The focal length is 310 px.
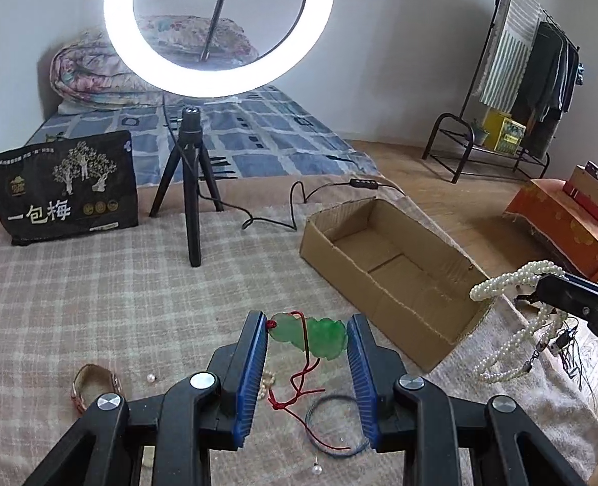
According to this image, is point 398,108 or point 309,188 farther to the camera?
point 398,108

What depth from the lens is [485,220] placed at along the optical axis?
1471mm

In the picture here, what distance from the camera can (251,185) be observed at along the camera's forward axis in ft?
1.927

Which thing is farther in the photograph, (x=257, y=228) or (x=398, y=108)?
(x=398, y=108)

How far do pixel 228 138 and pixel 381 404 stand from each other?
2.733 ft

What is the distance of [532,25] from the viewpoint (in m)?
1.290

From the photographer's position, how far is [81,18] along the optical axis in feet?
2.860

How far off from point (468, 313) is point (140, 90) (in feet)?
3.633

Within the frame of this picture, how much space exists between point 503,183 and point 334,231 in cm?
231.0

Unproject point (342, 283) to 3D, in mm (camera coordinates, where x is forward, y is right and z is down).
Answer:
(400, 55, 52)

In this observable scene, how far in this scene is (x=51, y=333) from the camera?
264 mm

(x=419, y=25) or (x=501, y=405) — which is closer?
(x=501, y=405)

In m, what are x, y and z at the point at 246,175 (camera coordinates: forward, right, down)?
(0.647, -0.110, -0.141)

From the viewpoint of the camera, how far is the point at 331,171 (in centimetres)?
74.2

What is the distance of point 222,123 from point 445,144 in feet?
6.256

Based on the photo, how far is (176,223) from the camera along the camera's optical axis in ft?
1.503

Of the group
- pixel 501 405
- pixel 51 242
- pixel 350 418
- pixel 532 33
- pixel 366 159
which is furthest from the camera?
pixel 532 33

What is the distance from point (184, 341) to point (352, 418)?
0.193m

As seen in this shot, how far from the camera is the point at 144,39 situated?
256 millimetres

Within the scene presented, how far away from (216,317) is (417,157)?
1963 millimetres

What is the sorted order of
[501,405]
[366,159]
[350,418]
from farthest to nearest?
[366,159] > [350,418] > [501,405]

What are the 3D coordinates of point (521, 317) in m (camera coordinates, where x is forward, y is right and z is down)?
(0.419, 0.372, 0.126)

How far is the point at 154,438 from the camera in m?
0.063
